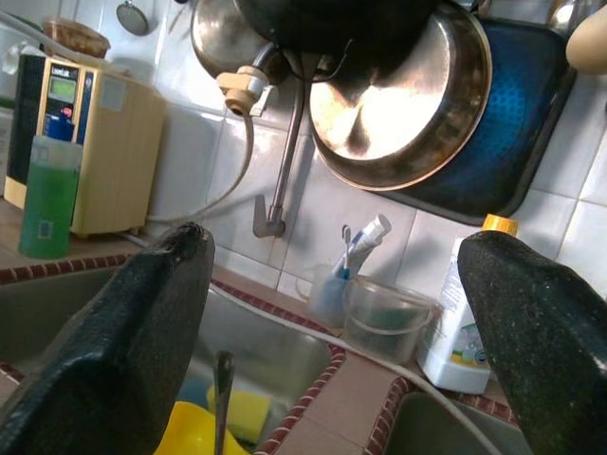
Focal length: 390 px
Question: Which has more distance from the camera: point 152,429 or point 487,293?
Answer: point 487,293

Question: What's the camera's distance to point 247,404?
Answer: 56.7 cm

Question: Estimate the true distance between point 247,404 and point 502,361.
Answer: 55.7 cm

